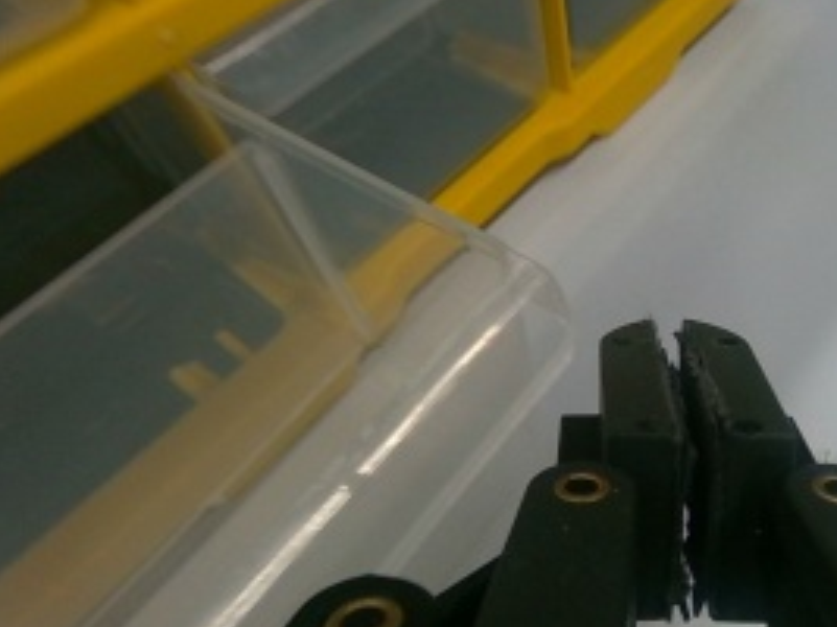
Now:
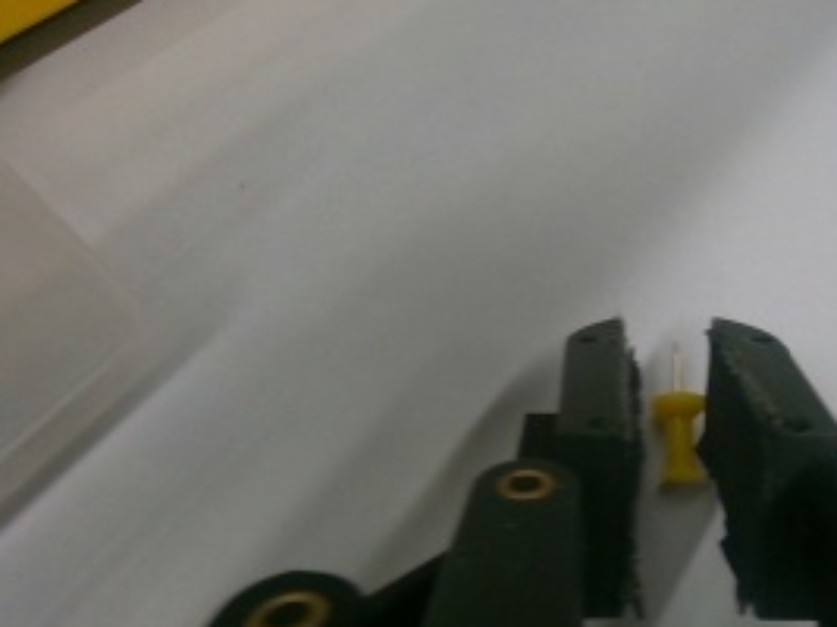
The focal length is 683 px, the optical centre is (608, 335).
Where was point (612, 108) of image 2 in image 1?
[754, 294]
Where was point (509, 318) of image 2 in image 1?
hidden
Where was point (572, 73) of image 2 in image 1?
[725, 273]
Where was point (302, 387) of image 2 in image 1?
hidden
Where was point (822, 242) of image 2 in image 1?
out of view
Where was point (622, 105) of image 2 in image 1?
[760, 292]
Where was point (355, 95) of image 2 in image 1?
[595, 300]
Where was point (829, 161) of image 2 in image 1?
out of view
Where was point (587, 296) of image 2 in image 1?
hidden
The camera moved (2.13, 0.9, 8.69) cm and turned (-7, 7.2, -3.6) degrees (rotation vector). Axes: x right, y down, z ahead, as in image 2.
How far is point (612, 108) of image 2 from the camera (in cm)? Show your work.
Same point in image 1: (754, 294)
Lens distortion: small
Corrected for the turn = (754, 294) rotated by (7, -7.2, 3.6) degrees = (672, 217)
Parallax in y = 217 - 108 = 109 px
Pixels from centre = 217 - 335 = -118 px
Depth = (focal length · move down - pixels from centre · move ahead) / parallax = (683 · 0.9 - (-118) · 8.69) / 109 = (614.7 - (-1025.42)) / 109 = 1640.12 / 109 = 15.0 cm
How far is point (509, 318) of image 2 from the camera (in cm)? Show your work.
Same point in image 1: hidden, so can't triangulate
Depth ≈ 12.3 cm
